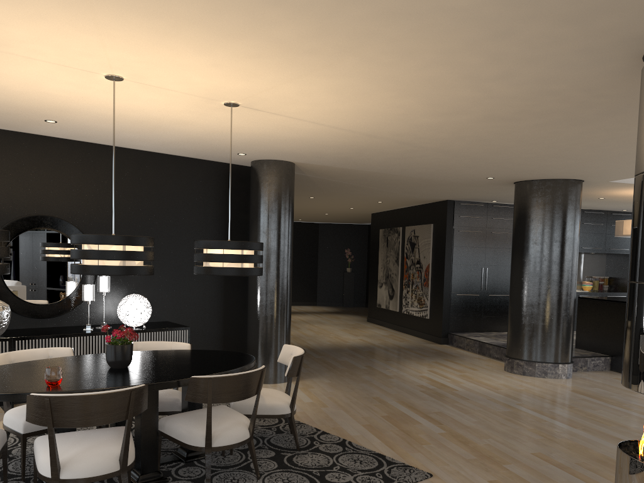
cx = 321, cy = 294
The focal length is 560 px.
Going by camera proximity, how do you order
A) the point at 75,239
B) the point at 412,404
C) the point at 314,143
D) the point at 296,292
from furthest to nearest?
the point at 296,292, the point at 412,404, the point at 314,143, the point at 75,239

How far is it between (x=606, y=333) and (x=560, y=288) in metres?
1.55

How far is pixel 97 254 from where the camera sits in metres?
3.53

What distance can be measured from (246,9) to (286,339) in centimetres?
471

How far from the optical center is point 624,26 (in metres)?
2.71

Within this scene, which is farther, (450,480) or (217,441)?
(450,480)

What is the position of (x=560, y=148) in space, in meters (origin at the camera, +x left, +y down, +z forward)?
(-2.38, -1.46, 5.55)

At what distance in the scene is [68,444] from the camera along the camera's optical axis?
3244mm

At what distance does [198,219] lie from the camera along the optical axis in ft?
22.3

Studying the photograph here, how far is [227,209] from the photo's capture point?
7.05 m

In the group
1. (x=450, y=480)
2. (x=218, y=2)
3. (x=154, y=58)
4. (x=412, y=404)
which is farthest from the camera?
(x=412, y=404)

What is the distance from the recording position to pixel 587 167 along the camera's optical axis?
21.6 ft

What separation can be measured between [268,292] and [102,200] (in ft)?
7.01

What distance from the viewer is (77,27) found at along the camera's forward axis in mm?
2916

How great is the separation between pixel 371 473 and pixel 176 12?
10.4ft

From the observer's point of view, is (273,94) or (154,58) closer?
(154,58)

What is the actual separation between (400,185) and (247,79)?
5.29m

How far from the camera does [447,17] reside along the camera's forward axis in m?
2.66

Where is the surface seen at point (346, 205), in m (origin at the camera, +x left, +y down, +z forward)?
(-0.55, -1.95, 12.20)

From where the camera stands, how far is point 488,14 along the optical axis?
2.62m

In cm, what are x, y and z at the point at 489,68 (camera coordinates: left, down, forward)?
(-101, -136, 334)

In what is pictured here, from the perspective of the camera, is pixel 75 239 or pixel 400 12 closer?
pixel 400 12

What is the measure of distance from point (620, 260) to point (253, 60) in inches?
438
